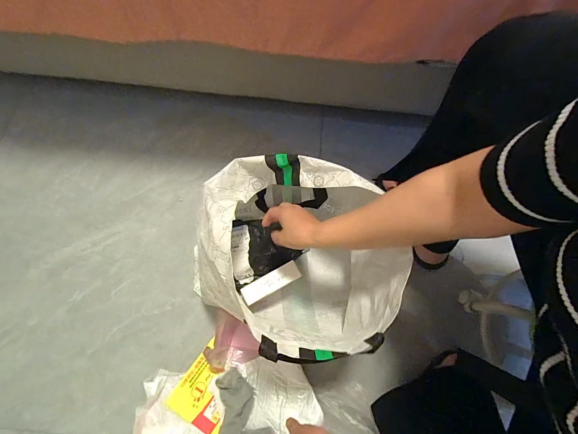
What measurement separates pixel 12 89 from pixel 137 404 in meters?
0.854

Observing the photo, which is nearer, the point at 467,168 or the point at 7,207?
the point at 467,168

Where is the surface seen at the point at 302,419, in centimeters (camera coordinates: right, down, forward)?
(2.5, 36.8, 52.1)

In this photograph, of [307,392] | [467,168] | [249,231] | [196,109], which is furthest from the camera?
[196,109]

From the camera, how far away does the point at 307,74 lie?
0.566 metres

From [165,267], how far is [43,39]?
0.498 meters

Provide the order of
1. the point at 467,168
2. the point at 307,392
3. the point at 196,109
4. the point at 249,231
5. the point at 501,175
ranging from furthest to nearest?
the point at 196,109 → the point at 249,231 → the point at 307,392 → the point at 467,168 → the point at 501,175

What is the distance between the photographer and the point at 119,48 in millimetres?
539

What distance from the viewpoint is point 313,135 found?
0.754 metres

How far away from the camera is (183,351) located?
0.593 metres

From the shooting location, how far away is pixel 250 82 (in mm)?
621

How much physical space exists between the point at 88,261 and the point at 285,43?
0.620m

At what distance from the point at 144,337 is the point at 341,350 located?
0.437 meters

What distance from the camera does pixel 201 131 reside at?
0.738 metres

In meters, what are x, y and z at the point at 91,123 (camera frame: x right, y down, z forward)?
(-0.514, -0.244, 0.745)

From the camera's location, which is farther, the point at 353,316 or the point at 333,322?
the point at 333,322

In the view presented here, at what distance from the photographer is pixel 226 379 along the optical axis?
534 mm

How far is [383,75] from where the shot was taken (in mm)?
553

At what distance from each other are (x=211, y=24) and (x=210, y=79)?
16.2 centimetres

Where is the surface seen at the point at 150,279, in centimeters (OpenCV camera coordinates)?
(-31.0, 13.9, 63.9)

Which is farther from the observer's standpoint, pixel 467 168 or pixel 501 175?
pixel 467 168

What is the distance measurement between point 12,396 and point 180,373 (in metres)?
0.334

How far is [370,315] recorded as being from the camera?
472 mm
